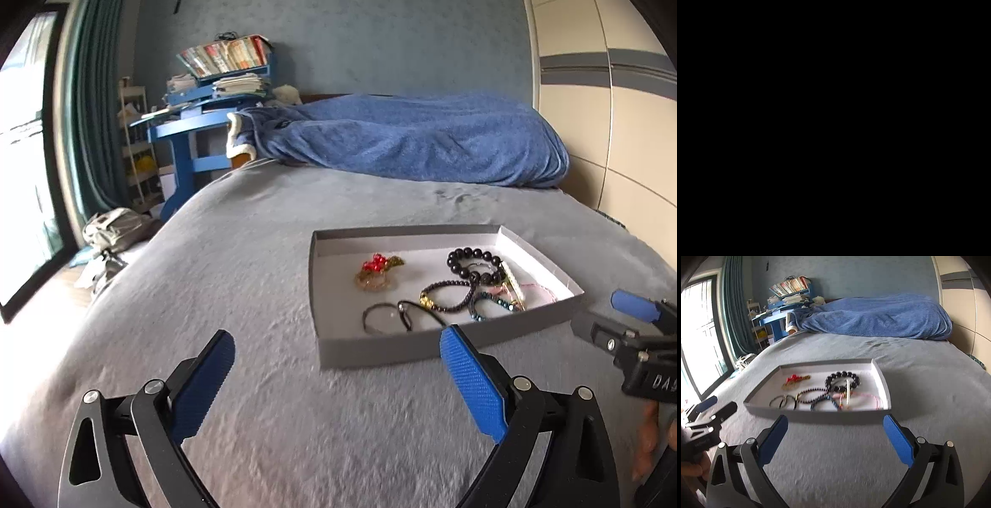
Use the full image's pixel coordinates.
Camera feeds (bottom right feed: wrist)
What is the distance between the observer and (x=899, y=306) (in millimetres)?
688

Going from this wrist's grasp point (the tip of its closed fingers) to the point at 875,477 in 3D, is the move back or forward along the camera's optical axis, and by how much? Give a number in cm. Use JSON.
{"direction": "back", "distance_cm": 2.1}

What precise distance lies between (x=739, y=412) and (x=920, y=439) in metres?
0.353

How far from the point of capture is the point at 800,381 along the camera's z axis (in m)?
0.319

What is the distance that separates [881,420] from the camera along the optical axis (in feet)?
0.560

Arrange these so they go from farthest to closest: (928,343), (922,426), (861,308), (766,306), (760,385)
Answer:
(766,306), (861,308), (928,343), (760,385), (922,426)

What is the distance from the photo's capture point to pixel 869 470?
11.9 centimetres

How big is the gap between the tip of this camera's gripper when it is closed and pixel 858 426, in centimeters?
7.3

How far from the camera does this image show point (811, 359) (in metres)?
0.454

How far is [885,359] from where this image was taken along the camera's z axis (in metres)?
0.387

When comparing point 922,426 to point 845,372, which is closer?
point 922,426

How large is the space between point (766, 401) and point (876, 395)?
259 mm

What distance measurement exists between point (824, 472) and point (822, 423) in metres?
0.084

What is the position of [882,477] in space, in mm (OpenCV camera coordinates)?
(60, 118, 106)

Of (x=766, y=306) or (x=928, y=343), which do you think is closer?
(x=928, y=343)

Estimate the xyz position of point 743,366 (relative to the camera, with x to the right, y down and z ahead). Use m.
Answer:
(-1.195, -0.224, 1.212)

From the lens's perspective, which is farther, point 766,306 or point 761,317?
point 766,306

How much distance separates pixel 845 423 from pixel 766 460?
138 millimetres

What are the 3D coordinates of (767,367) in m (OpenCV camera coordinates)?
(-0.287, -0.067, 0.448)

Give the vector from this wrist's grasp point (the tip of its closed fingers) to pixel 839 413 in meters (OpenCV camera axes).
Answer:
(0.006, 0.008, 0.040)

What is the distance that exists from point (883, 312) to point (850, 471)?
3.134ft

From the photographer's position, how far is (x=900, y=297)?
0.745 meters

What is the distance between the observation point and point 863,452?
14.4 cm

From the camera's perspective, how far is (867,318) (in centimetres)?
74.5

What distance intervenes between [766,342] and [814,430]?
2241 millimetres

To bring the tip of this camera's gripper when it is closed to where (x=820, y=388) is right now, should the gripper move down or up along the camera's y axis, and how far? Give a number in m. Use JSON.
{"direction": "up", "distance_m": 0.024}

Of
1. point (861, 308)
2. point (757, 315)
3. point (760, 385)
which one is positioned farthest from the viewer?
point (757, 315)
